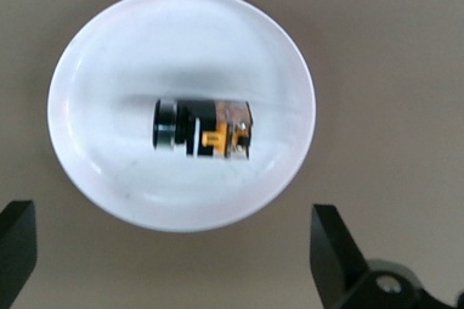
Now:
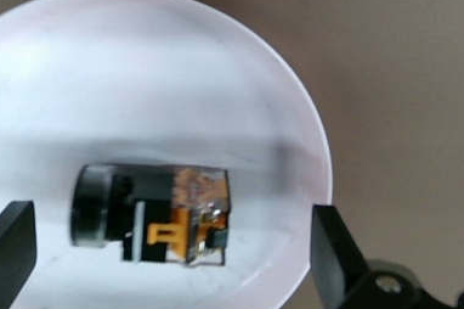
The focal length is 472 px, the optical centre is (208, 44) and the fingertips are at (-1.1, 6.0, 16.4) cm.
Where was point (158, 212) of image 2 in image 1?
[208, 124]
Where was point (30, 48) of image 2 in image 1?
[122, 24]
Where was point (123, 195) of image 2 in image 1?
[186, 116]
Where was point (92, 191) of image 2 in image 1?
[166, 114]
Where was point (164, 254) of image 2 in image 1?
[211, 152]
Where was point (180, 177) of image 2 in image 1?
[218, 106]
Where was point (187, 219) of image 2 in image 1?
[226, 129]
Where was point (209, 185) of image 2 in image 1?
[237, 111]
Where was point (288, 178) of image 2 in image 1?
[286, 107]
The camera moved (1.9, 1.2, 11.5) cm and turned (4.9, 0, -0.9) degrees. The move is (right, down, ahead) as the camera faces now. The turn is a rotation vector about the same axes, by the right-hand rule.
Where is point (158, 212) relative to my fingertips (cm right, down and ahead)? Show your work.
In image 1: (208, 124)
Lens distortion: small
Corrected for the turn = (208, 124) rotated by (-4.9, 0, 0.9) degrees = (206, 166)
Disparity in x = 206 - 158 = 48 px
Pixels from centre = 206 - 208 = -2 px
Depth = (focal length * move right - pixels from centre * move ahead) / disparity = (472 * 1.9 - (-2) * 11.5) / 48 = (896.8 - (-23)) / 48 = 919.8 / 48 = 19.2 cm
Right of the camera = (x - centre x) * depth / focal length = (158 - 208) * 19.2 / 472 = -2.0 cm
Down from the camera = (y - centre y) * depth / focal length = (212 - 44) * 19.2 / 472 = 6.8 cm
Offset = (right, down, depth) - fingertips = (-2.0, 6.8, 19.2) - (-1.1, 6.0, 16.4) = (-0.9, 0.8, 2.8) cm
Between the fingers? no
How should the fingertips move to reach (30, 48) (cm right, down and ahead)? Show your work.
In image 1: (122, 24)
Lens distortion: small
Corrected for the turn = (122, 24) rotated by (-4.9, 0, 0.9) degrees = (122, 63)
Disparity in x = 122 - 30 = 92 px
Pixels from centre = 122 - 208 = -86 px
Depth = (focal length * move right - pixels from centre * move ahead) / disparity = (472 * 1.9 - (-86) * 11.5) / 92 = (896.8 - (-989)) / 92 = 1885.8 / 92 = 20.5 cm
Right of the camera = (x - centre x) * depth / focal length = (30 - 208) * 20.5 / 472 = -7.7 cm
Down from the camera = (y - centre y) * depth / focal length = (48 - 44) * 20.5 / 472 = 0.2 cm
Offset = (right, down, depth) - fingertips = (-7.7, 0.2, 20.5) - (-1.1, 6.0, 16.4) = (-6.6, -5.8, 4.1) cm
Between the fingers? no
